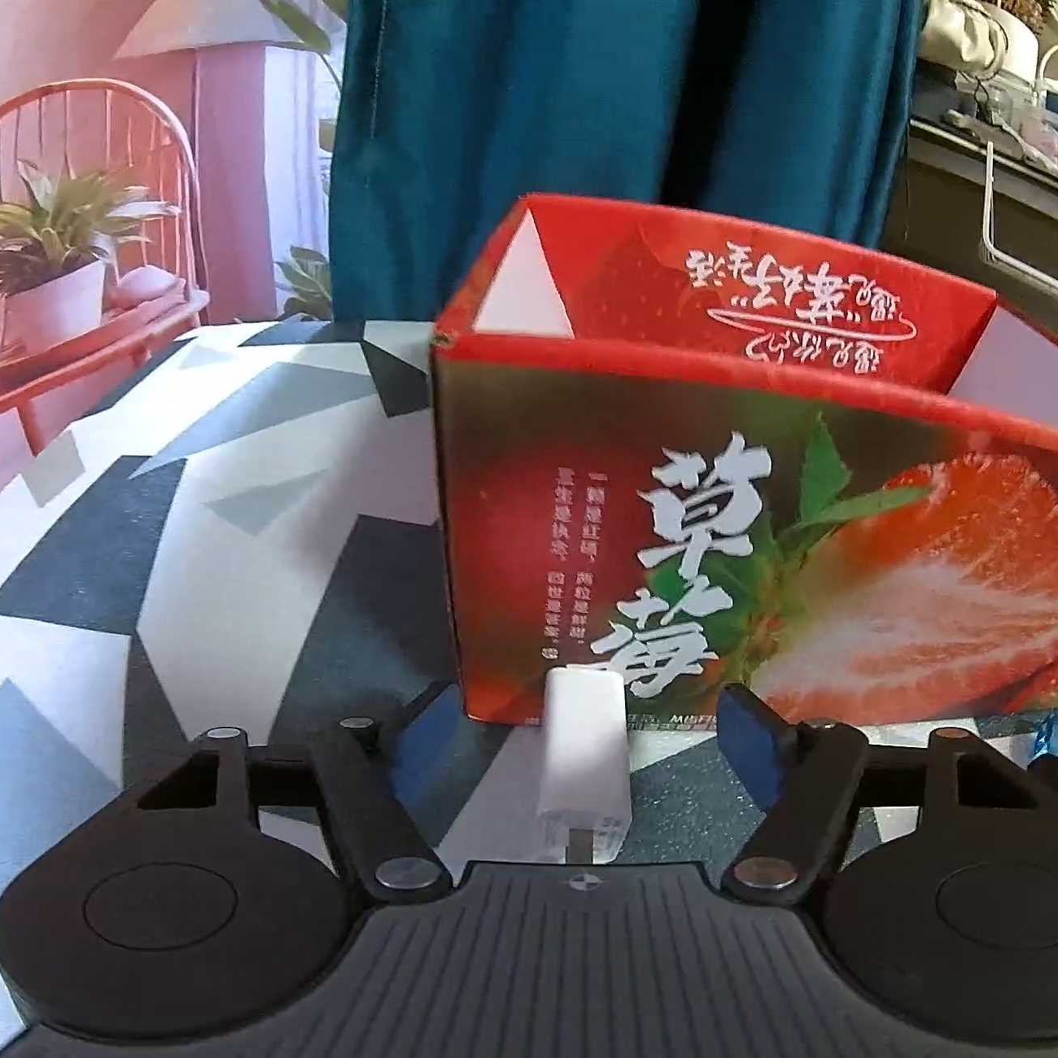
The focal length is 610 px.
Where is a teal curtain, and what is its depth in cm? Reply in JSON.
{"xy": [622, 122], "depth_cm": 34.9}
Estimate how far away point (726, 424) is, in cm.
12.3
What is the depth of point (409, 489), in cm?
28.7
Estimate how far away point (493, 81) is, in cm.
32.3
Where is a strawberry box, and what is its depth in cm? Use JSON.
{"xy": [801, 504], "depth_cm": 13.5}
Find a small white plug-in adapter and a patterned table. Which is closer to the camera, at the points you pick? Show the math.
Small white plug-in adapter: pixel (585, 761), depth: about 14.5 cm
Patterned table: pixel (109, 521), depth: about 24.3 cm
Depths: 14.5 < 24.3
Closer to the camera: small white plug-in adapter
